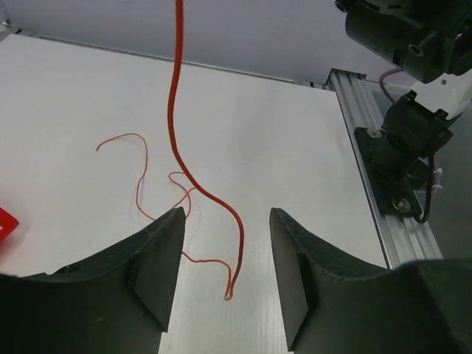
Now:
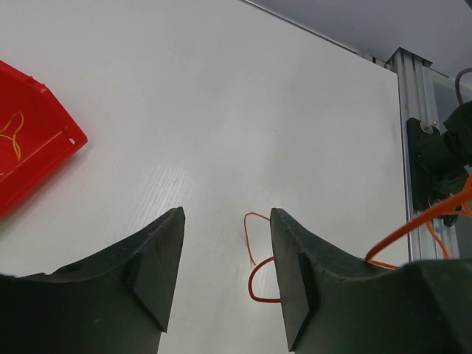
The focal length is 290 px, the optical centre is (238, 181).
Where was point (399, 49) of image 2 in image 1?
[332, 69]
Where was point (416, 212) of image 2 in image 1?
[383, 215]
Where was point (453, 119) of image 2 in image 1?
[388, 121]
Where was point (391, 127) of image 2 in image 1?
[339, 141]
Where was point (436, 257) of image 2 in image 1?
[416, 255]
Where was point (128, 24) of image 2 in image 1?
[63, 105]
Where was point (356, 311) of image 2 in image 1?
on the gripper
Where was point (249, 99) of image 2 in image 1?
[191, 147]
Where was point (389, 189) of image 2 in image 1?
[350, 200]
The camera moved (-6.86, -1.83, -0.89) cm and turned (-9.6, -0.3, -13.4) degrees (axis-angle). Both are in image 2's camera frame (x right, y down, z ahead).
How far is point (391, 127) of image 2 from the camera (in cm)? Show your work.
Match in image 1: (339, 141)
Lens distortion: small
Corrected for the turn = (339, 141) rotated by (9.6, 0.3, 13.4) degrees = (356, 116)
Parallax in x = 356 - 391 = -35 px
Pixels from centre = 356 - 238 = 118 px
Depth = (focal length * move right - pixels from centre * move ahead) / parallax = (290 * (-6.86) - 118 * (-0.89)) / (-35) = (-1989.4 - (-105.02)) / (-35) = -1884.38 / (-35) = 53.8 cm
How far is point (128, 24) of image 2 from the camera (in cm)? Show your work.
Match in image 1: (63, 105)
Lens distortion: small
Corrected for the turn = (63, 105) rotated by (9.6, 0.3, 13.4) degrees = (82, 9)
Parallax in x = 82 - 128 = -46 px
Pixels from centre = 82 - 238 = -156 px
Depth = (focal length * move right - pixels from centre * move ahead) / parallax = (290 * (-6.86) - (-156) * (-0.89)) / (-46) = (-1989.4 - 138.84) / (-46) = -2128.24 / (-46) = 46.3 cm
